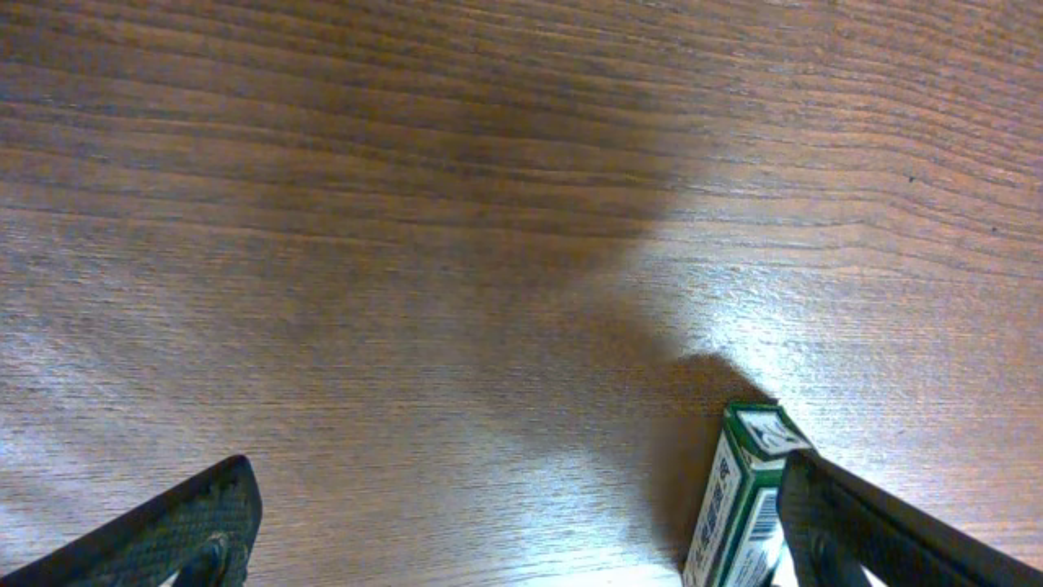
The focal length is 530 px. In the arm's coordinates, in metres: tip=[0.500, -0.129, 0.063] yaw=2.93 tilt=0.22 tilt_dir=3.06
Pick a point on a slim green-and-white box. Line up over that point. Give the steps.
Slim green-and-white box: at (737, 548)
Spot straight below the gripper: (468, 314)
Offset right in the picture ≈ 0.089 m
Offset up in the picture ≈ -0.087 m
Picture right, in the arm's axes = (cos(yaw), sin(yaw)) = (cos(2.93), sin(2.93)) = (-0.978, 0.210)
Picture up, in the arm's axes = (-sin(yaw), cos(yaw)) = (-0.210, -0.978)
Move = offset right * picture right + offset up * picture up = 0.089 * (-0.978, 0.210) + (-0.087) * (-0.210, -0.978) = (-0.069, 0.104) m
Goal = tip + move = (0.500, -0.129) + (-0.069, 0.104) = (0.431, -0.025) m
Distance to move = sqrt((-0.069)^2 + 0.104^2) = 0.125 m
Lined up already (within 0.02 m)? 0.125 >= 0.02, so no
